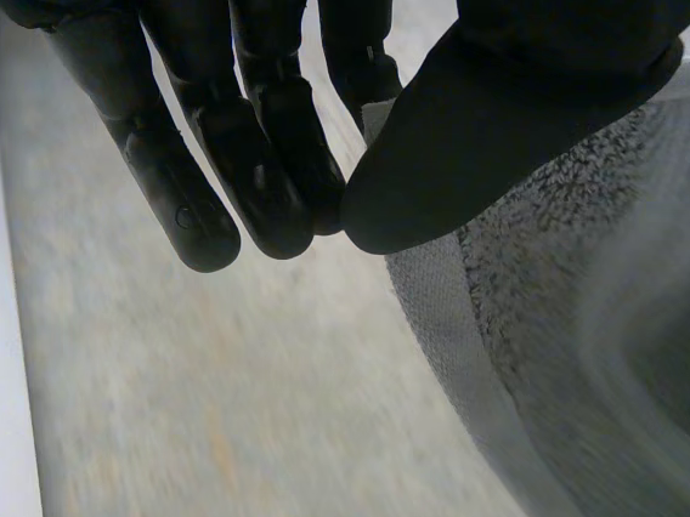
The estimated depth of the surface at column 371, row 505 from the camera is 52.8 centimetres.
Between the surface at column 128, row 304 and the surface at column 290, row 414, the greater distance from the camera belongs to the surface at column 128, row 304.
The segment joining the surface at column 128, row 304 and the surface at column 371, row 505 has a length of 43.4 centimetres.
